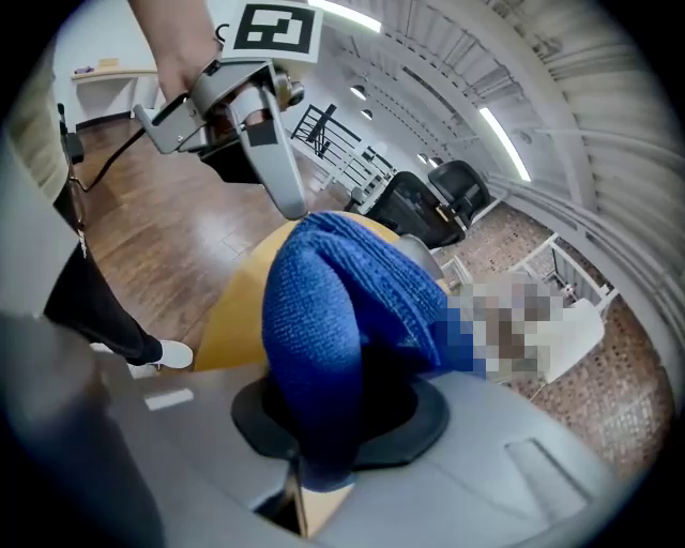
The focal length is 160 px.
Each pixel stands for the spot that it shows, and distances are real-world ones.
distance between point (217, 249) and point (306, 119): 3.9 metres.
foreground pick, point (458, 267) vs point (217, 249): Point (217, 249).
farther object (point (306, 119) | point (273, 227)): Point (306, 119).
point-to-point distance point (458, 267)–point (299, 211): 2.7 metres.
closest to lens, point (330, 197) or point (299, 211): Point (299, 211).
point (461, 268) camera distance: 2.1 metres.
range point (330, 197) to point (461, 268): 2.3 metres.
